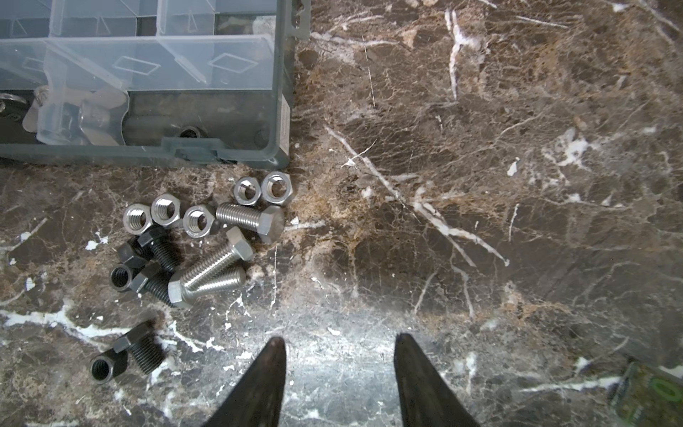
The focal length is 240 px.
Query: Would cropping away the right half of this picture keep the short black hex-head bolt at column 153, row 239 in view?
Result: yes
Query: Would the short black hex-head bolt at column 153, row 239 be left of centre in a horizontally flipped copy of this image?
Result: no
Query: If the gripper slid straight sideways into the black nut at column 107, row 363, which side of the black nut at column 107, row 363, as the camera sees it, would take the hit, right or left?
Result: right
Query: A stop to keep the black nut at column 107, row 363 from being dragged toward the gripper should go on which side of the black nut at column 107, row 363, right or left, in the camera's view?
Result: right
